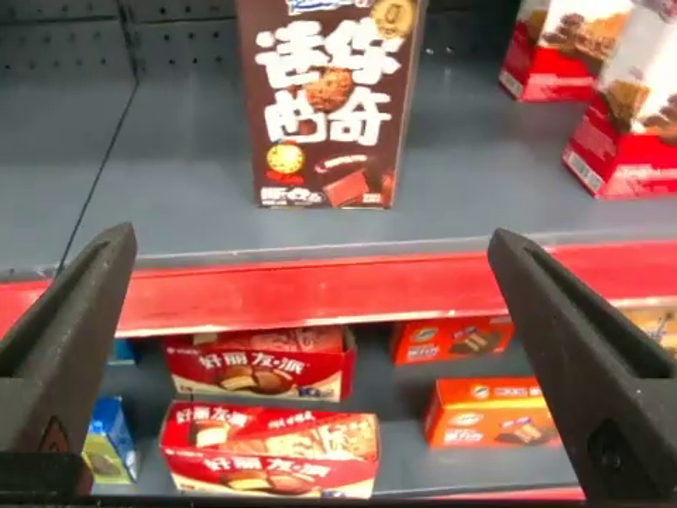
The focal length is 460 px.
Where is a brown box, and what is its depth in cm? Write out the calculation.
Location: (326, 98)
Edge pixels: (247, 104), (409, 104)
Size in pixels = 409 - 247 = 162 px
Actual size ≈ 9.0 cm
Distance = focal length · actual size / size in pixels = 460 · 9.0 / 162 = 25.6 cm
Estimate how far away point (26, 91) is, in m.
0.468
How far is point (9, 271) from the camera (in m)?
0.276
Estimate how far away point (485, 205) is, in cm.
29.9
